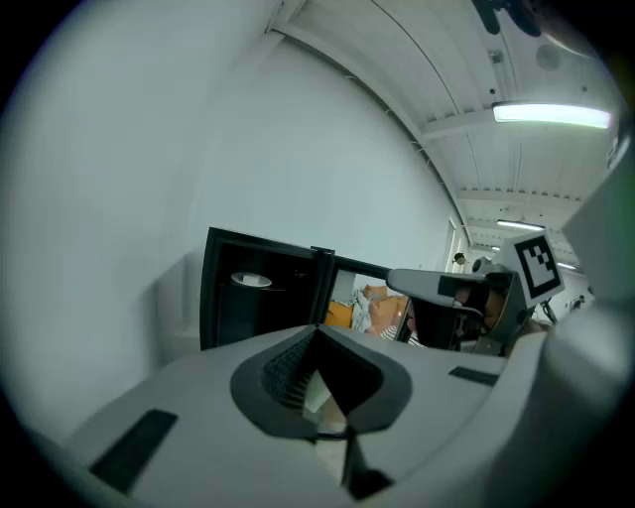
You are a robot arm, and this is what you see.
Q1. How much more distant than the spot at (x=399, y=279) is the spot at (x=200, y=165)? [mm]
A1. 438

Q2. Can you estimate how far the spot at (x=389, y=260) is from the spot at (x=358, y=187)? [mm]
A2. 828

Q3. Could you work out the distance between the spot at (x=272, y=355) and the spot at (x=399, y=279)? [mm]
A3. 146

